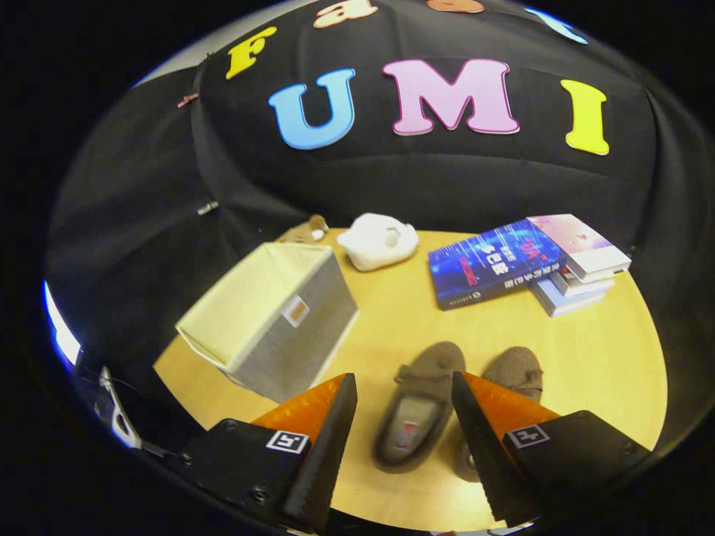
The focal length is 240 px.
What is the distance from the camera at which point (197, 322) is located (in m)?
0.377

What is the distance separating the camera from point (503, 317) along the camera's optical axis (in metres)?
0.380

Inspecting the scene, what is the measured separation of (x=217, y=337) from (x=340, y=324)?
255 mm

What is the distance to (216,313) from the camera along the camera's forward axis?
0.412m

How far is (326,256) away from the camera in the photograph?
38.9 centimetres

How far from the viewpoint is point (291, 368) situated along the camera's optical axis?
0.323m

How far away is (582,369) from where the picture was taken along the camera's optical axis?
22.8 centimetres

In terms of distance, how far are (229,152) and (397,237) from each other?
88.3cm

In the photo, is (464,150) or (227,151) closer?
(464,150)

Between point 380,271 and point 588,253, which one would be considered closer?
point 588,253

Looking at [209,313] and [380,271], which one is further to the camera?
[380,271]

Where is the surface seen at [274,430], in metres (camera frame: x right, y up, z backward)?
(-0.037, -0.070, -0.071)

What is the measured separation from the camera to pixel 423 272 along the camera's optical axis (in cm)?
54.8

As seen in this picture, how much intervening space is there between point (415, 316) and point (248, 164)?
3.025 ft

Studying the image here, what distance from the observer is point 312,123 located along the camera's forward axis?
2.160 ft

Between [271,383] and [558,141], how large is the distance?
0.915m

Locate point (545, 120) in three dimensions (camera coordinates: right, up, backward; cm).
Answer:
(48.6, 49.2, -40.0)
